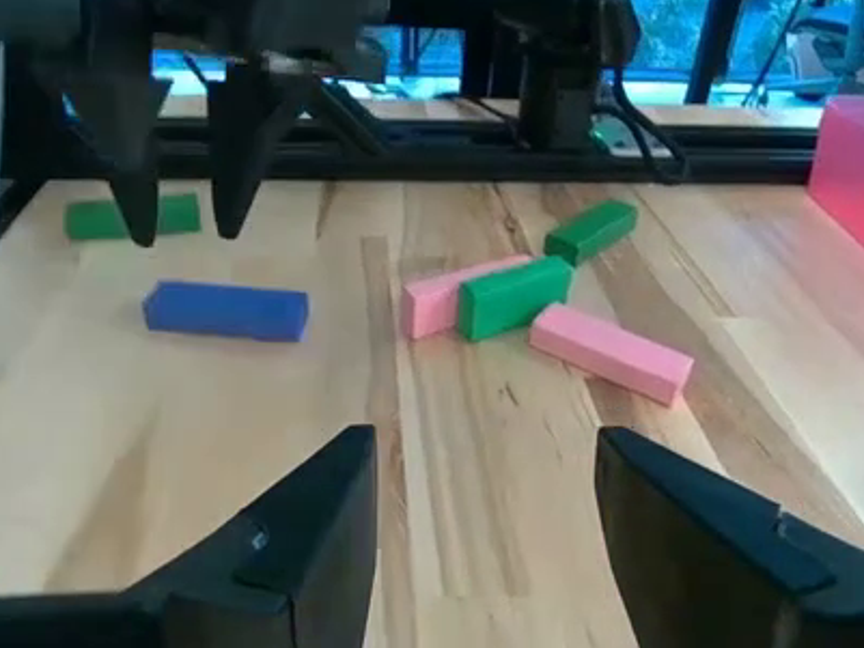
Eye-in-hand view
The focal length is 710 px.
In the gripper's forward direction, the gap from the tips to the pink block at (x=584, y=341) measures 215 mm.
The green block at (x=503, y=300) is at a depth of 344 mm.
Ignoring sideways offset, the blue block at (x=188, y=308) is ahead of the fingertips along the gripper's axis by 224 mm.
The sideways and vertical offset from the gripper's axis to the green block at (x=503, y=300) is 19 mm right and 50 mm down.
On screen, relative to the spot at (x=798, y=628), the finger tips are higher.
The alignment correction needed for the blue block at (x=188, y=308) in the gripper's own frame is 132 mm left and 51 mm down.
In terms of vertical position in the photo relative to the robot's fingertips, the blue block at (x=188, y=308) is further up.
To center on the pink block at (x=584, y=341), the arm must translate right.
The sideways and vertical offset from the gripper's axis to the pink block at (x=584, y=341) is 57 mm right and 64 mm down.
